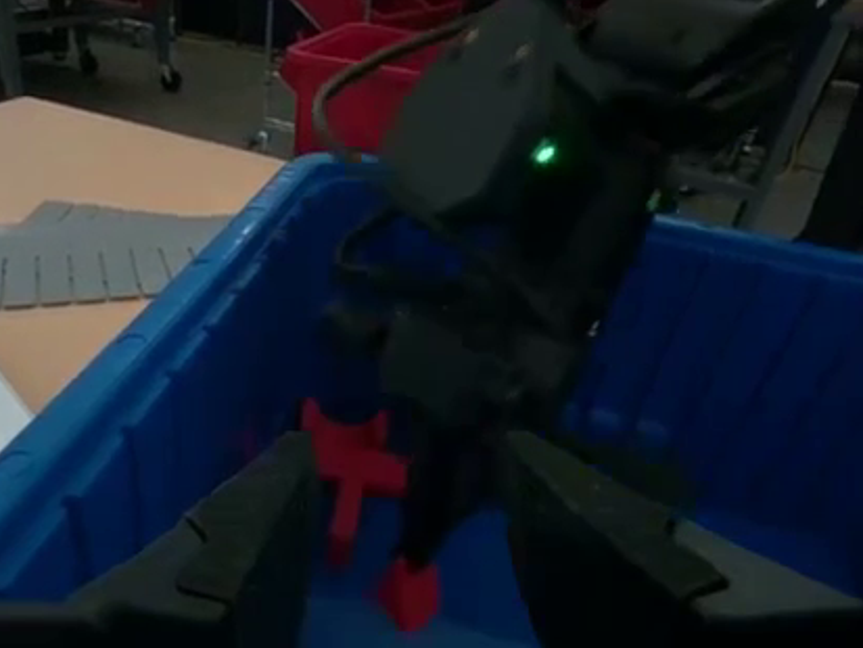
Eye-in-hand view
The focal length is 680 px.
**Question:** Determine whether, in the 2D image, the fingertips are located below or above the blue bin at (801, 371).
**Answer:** below

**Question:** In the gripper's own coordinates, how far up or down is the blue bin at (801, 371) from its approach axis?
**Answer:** 84 mm down

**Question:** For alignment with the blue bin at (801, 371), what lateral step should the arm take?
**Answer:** 238 mm to the right

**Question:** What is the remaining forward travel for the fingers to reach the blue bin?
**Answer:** 247 mm

